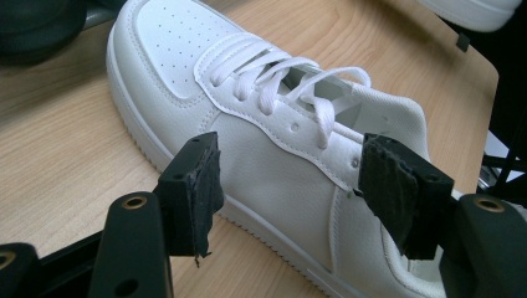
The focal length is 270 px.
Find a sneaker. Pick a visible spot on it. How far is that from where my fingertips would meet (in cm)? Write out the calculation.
Where the fingertips would meet: pixel (287, 153), depth ≈ 11.2 cm
Sneaker: pixel (204, 78), depth ≈ 14.5 cm
Ahead = object depth - fingertip depth = 14.5 - 11.2 = 3.3 cm
Right of the fingertips ≈ -4.2 cm
Down from the fingertips ≈ -4.0 cm
Distance = √(ahead² + right² + down²) = √(3.3² + (-4.2)² + (-4.0)²) = 6.7 cm
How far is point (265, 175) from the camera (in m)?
0.14
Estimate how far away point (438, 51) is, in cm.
39.8
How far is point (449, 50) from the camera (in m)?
0.41
